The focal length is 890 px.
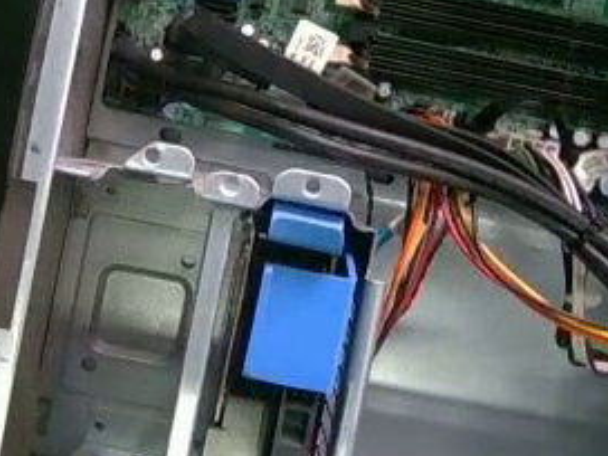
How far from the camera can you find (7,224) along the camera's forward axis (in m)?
0.181

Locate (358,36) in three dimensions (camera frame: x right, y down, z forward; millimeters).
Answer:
(20, -69, 319)

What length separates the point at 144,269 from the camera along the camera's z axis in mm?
353

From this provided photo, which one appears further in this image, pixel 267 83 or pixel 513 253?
pixel 513 253

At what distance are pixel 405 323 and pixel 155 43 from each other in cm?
14.9

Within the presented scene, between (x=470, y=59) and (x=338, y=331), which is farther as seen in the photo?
(x=470, y=59)

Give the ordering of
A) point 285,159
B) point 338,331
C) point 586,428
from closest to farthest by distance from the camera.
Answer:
1. point 338,331
2. point 285,159
3. point 586,428

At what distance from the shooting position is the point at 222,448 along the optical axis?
20.4 cm

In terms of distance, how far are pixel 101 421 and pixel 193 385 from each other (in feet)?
0.548

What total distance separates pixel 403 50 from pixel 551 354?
13.8cm

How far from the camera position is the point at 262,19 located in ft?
1.100

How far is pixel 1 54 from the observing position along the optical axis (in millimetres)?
176

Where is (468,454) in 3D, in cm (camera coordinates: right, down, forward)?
(6.6, 9.2, 36.7)

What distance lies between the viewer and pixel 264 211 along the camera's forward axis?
201mm

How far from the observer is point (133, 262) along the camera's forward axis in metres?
0.352

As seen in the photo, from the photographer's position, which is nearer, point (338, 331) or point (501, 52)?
point (338, 331)

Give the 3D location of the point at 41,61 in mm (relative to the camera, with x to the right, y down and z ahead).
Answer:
(-55, -35, 182)

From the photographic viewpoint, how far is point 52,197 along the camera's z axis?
19.4 cm

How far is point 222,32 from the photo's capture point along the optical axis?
0.271 metres

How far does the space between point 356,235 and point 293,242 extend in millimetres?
19

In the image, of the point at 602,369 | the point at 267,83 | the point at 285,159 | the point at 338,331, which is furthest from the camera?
the point at 285,159

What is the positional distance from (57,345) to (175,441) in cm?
16.4

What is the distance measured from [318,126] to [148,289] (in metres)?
0.122
